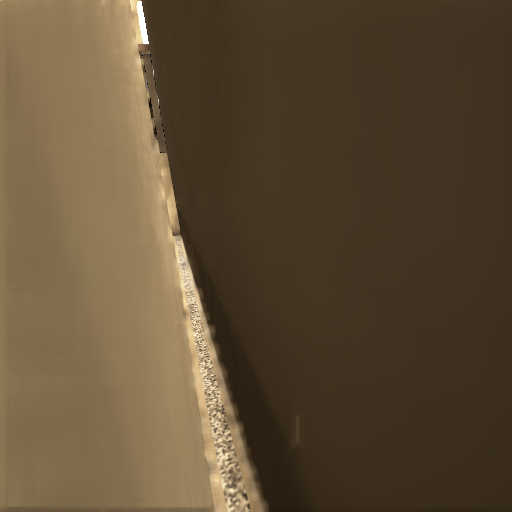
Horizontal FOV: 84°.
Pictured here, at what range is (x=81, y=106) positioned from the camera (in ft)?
0.21

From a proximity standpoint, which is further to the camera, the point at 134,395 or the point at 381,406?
the point at 381,406

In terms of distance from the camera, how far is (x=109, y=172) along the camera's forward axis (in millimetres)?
86

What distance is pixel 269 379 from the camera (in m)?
0.28

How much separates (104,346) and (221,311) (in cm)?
53.7

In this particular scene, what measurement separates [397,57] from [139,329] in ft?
0.35

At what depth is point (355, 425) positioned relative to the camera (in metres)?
0.13

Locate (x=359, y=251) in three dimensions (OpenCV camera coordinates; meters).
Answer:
(0.039, -0.002, 0.106)

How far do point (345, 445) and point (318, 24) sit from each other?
18.9cm

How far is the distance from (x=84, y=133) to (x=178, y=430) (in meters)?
0.14

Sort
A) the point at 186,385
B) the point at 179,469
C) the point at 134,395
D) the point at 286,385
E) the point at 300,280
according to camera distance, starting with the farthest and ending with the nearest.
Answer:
1. the point at 186,385
2. the point at 286,385
3. the point at 300,280
4. the point at 179,469
5. the point at 134,395

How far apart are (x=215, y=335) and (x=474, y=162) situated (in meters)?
0.83

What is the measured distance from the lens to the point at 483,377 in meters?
0.07

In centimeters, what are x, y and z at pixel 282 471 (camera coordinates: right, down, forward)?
(2.7, 22.3, 29.5)

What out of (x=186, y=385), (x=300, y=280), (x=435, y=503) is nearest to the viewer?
(x=435, y=503)

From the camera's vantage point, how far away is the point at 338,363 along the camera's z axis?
0.14 m

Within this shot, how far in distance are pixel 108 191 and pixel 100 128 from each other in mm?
21

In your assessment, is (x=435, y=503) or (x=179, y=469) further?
(x=179, y=469)

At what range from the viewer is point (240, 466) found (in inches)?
22.11

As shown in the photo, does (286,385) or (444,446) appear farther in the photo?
(286,385)

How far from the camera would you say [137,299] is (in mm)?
95

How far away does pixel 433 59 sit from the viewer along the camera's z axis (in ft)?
0.22

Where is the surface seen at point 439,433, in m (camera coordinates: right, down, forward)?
(0.054, 0.053, 0.085)
